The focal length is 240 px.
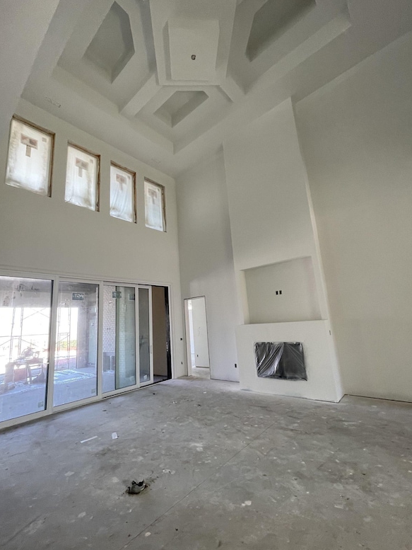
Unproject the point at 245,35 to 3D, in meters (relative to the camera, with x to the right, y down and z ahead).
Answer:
(0.73, -4.42, 4.54)

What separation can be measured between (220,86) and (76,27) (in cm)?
272

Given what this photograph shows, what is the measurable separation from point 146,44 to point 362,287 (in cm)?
593

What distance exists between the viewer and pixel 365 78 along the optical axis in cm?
472

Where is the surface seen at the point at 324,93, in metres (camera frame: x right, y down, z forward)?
(2.48, -3.79, 5.19)

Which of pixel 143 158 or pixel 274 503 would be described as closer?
pixel 274 503

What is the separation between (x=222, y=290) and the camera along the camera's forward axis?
6.26 meters

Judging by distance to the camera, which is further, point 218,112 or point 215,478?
point 218,112

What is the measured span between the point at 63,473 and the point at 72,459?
25cm

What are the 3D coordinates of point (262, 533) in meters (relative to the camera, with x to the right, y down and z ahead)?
(0.36, 1.63, 1.54)

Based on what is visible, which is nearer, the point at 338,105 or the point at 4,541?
the point at 4,541

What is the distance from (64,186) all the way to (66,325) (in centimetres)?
284

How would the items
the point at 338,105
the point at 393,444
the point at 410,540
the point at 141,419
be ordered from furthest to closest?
the point at 338,105 → the point at 141,419 → the point at 393,444 → the point at 410,540

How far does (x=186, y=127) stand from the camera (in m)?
6.32

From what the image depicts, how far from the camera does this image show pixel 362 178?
15.1 ft

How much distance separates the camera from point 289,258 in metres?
4.88

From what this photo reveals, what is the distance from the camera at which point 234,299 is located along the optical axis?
6019mm

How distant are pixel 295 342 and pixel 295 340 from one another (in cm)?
5

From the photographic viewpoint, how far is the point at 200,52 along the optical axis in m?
4.42

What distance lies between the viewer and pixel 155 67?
4.89 metres

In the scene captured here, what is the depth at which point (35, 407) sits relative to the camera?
13.0 ft

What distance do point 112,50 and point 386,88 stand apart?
17.2ft

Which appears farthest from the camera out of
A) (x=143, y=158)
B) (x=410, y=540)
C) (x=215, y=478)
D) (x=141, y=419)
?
(x=143, y=158)
